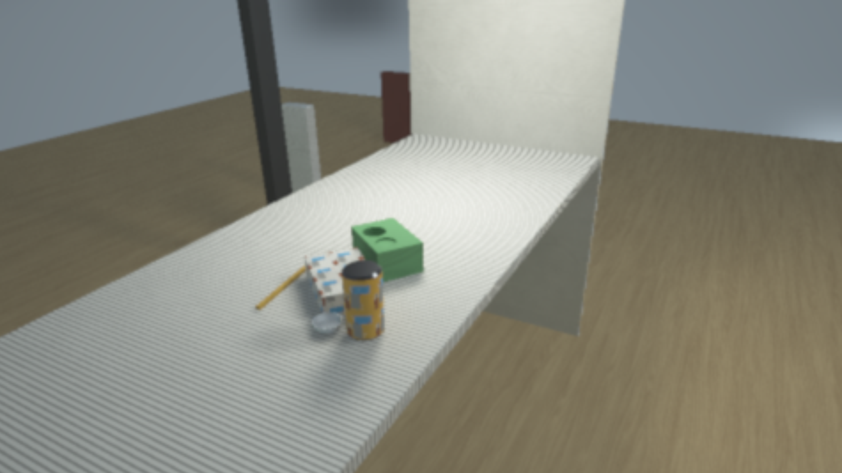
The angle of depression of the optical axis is 25°.
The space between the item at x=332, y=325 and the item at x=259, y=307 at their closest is 0.118 m.
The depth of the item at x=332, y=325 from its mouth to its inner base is 0.011 m.
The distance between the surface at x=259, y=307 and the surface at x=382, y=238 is 0.276 m.
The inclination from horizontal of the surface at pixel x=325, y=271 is 0°.
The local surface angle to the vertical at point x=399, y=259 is 1°.
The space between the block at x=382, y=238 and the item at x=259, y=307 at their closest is 0.095 m.
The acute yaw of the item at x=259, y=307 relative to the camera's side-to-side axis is 69°.
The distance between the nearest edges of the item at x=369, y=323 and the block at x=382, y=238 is 0.129 m.
